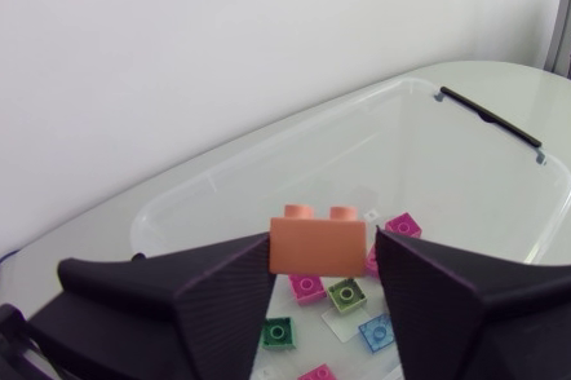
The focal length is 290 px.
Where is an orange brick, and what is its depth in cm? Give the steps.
Position in the image: (318, 246)
Edges: (316, 274), (318, 218)
Size in pixels = √((318 - 316)² + (274 - 218)²) = 56 px
Real size ≈ 2.0 cm
Distance from the camera = focal length × real size / size in pixels = 290 × 2.0 / 56 = 10.4 cm
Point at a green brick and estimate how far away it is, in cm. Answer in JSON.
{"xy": [346, 295], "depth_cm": 27.9}
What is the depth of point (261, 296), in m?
0.082
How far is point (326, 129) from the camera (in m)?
0.239
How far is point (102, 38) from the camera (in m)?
0.297
